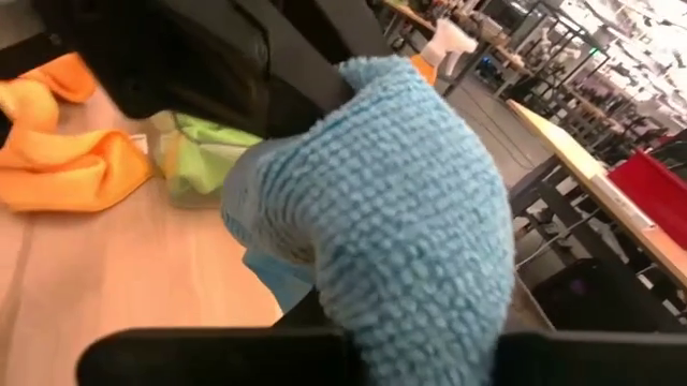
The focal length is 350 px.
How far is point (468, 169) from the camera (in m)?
0.067
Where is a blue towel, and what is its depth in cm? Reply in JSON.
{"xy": [370, 193], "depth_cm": 6.2}
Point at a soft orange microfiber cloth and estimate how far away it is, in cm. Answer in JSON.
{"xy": [70, 173], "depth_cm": 27.7}
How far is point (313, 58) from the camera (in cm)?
7.3
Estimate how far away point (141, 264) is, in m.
0.286
